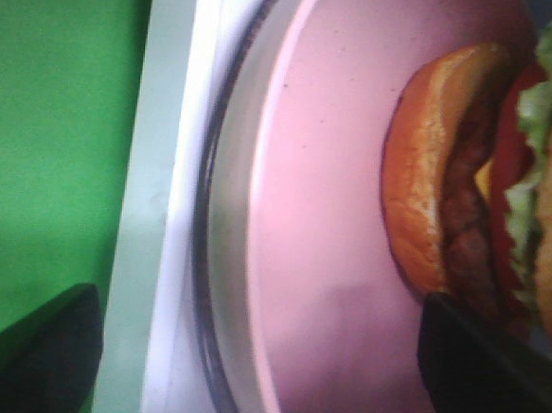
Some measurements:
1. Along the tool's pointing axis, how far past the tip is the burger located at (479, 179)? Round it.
Around 4 centimeters.
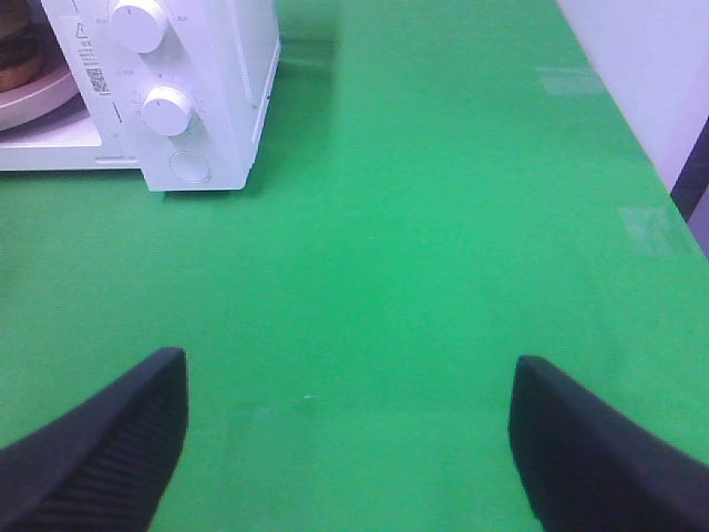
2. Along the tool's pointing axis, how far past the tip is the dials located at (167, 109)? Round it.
Around 35 centimeters.
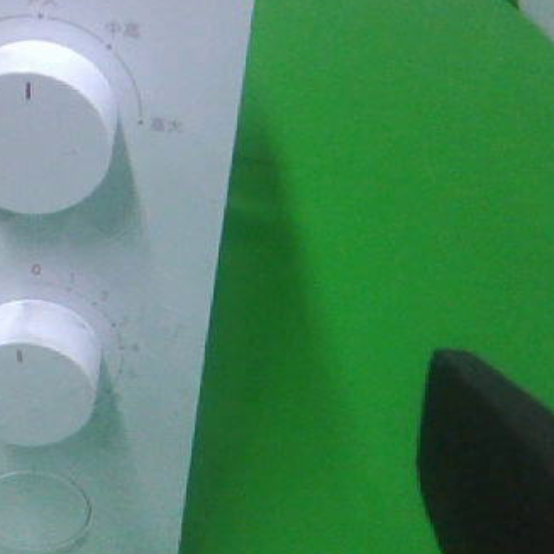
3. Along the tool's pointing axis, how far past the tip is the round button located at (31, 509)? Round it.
Around 10 centimeters.
